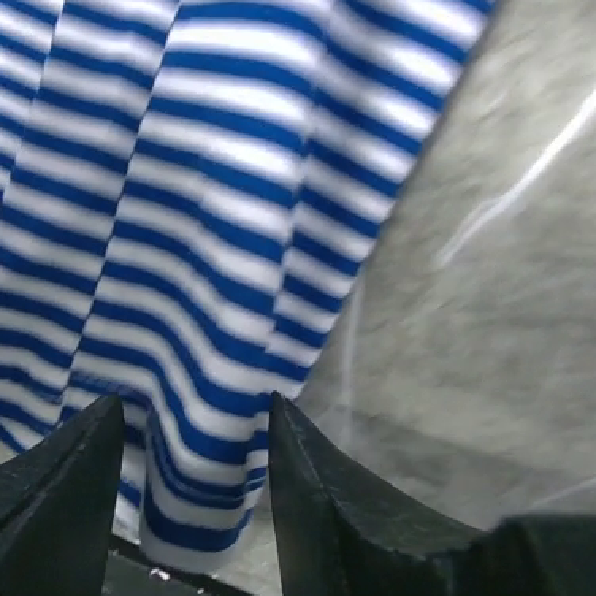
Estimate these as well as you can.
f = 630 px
To be level with the striped fabric at (x=165, y=151), the gripper must still advance 3.9 centimetres.
The off-center distance of the striped fabric at (x=165, y=151) from the gripper centerline is 0.6 centimetres to the left.
